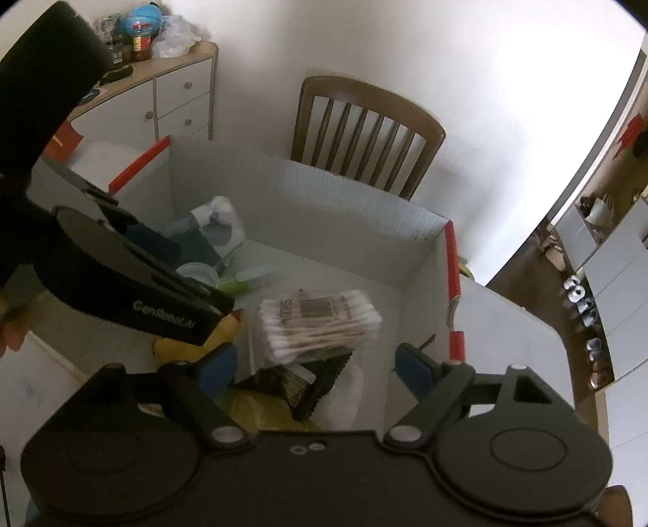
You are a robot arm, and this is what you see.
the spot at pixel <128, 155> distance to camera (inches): 15
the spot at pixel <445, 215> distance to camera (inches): 41
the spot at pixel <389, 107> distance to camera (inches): 31
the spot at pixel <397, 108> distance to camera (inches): 30
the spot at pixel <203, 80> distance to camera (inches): 32
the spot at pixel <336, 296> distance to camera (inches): 8
